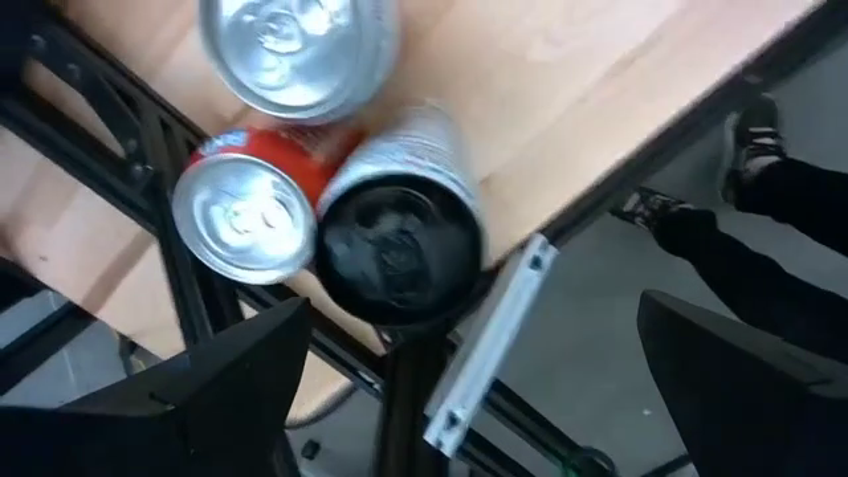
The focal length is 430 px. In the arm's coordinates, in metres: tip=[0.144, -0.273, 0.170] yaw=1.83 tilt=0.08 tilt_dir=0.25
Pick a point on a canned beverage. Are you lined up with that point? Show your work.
Canned beverage: at (255, 179)
Where the gripper would land: (459, 268)
Offset right in the picture ≈ -0.074 m
Offset up in the picture ≈ 0.018 m
Picture right, in the arm's axes = (cos(yaw), sin(yaw)) = (cos(1.83), sin(1.83)) = (-0.256, 0.967)
Picture up, in the arm's axes = (-sin(yaw), cos(yaw)) = (-0.967, -0.256)
Move = offset right · picture right + offset up · picture up = -0.074 · (-0.256, 0.967) + 0.018 · (-0.967, -0.256) = (0.002, -0.076) m
New position = tip + move = (0.144, -0.273) + (0.002, -0.076) = (0.146, -0.349) m
Distance to move = √(0.002² + (-0.076)²) = 0.076 m
Lined up (within 0.02 m)? 0.076 ≥ 0.02, so no
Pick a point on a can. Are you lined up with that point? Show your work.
Can: at (402, 253)
Where the gripper would land: (459, 268)
Offset right in the picture ≈ -0.019 m
Offset up in the picture ≈ 0.004 m
Picture right, in the arm's axes = (cos(yaw), sin(yaw)) = (cos(1.83), sin(1.83)) = (-0.256, 0.967)
Picture up, in the arm's axes = (-sin(yaw), cos(yaw)) = (-0.967, -0.256)
Move = offset right · picture right + offset up · picture up = -0.019 · (-0.256, 0.967) + 0.004 · (-0.967, -0.256) = (0.001, -0.019) m
New position = tip + move = (0.144, -0.273) + (0.001, -0.019) = (0.145, -0.292) m
Distance to move = √(0.001² + (-0.019)²) = 0.019 m
Lined up (within 0.02 m)? 0.019 < 0.02, so yes
